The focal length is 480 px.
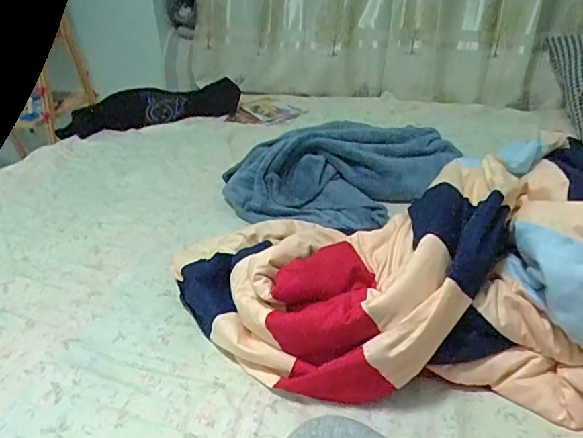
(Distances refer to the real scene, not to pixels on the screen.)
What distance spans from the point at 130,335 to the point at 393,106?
1.246m

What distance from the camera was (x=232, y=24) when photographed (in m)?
1.718

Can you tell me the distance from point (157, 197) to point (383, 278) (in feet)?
2.270

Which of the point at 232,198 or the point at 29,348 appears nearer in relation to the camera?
the point at 29,348

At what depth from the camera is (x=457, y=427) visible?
60.1 centimetres

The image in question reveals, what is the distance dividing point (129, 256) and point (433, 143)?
67.4 centimetres

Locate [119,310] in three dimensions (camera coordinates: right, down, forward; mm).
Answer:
(-288, 153, 802)

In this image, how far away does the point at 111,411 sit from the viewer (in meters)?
0.625

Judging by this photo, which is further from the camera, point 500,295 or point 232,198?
point 232,198

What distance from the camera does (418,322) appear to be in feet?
1.874

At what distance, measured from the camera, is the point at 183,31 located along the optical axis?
5.959ft

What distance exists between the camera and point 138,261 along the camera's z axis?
92.1 cm

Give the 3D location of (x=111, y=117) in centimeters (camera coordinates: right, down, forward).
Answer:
(-60.1, -33.7, 159.2)

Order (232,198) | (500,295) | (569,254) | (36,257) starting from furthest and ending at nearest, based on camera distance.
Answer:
1. (232,198)
2. (36,257)
3. (500,295)
4. (569,254)

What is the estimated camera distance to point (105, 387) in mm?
663

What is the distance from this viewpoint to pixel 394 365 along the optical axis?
577mm

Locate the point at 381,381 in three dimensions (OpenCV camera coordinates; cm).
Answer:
(11.3, 20.4, 59.8)

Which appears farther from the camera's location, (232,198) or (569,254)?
(232,198)

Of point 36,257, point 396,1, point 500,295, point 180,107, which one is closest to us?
point 500,295

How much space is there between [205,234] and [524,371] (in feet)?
2.129

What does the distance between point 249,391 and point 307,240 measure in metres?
0.222

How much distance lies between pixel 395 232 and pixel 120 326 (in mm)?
459

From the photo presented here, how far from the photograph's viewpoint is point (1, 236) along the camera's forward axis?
991 mm
